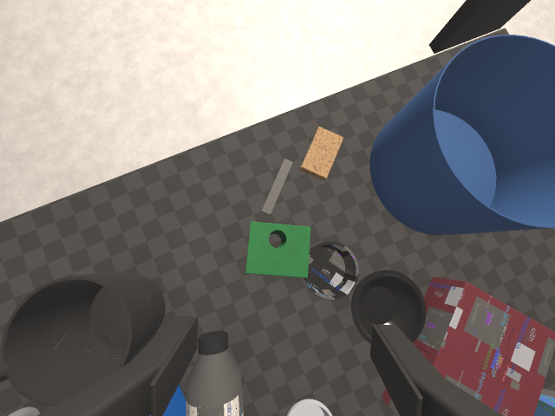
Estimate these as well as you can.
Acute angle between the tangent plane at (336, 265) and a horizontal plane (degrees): 0
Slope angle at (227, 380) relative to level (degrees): 48
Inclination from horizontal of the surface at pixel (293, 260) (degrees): 0
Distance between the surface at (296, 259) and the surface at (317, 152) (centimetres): 14
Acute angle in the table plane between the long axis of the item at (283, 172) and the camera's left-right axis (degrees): 67
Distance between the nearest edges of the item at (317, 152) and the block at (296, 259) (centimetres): 7
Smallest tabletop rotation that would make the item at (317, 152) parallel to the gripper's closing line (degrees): 68
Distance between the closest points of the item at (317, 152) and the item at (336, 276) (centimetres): 8
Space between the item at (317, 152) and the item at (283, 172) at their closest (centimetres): 1
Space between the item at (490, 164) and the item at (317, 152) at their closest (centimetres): 4
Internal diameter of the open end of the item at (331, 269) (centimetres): 6
